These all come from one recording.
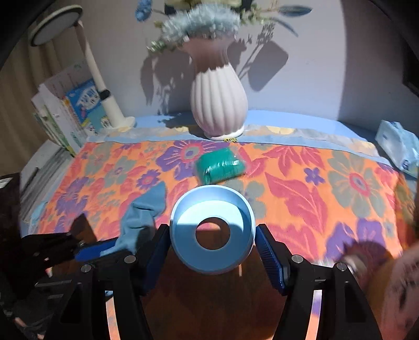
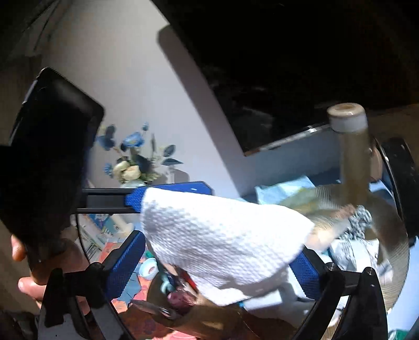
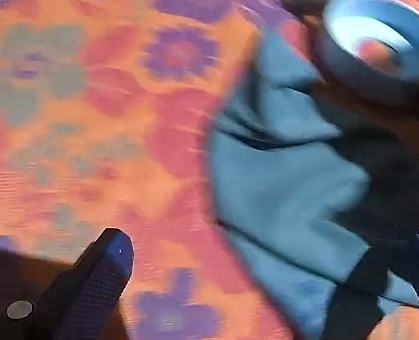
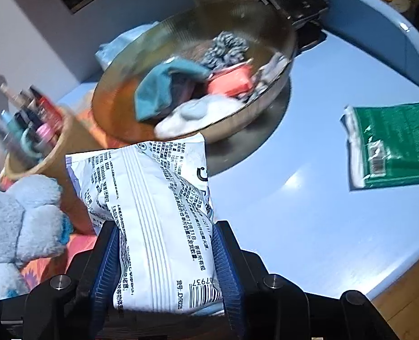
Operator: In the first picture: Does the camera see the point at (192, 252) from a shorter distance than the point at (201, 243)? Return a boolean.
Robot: True
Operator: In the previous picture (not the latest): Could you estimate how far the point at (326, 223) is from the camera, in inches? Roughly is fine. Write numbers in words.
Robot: Five inches.
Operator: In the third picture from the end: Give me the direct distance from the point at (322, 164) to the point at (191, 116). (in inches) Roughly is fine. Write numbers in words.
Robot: Fifteen inches.
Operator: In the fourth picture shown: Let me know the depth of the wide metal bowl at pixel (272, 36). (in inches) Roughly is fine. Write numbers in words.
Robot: Fourteen inches.
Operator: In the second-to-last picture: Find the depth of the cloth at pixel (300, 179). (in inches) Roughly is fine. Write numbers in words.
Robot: Five inches.
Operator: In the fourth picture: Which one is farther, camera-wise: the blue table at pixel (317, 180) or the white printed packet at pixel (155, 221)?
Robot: The blue table.
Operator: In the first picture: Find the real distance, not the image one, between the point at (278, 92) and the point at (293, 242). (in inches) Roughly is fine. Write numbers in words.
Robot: Twelve inches.
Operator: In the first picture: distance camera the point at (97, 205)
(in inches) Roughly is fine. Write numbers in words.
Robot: Eight inches.
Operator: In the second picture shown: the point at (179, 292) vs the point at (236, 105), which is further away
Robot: The point at (236, 105).
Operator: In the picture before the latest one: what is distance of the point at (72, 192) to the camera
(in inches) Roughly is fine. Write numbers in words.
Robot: Six inches.
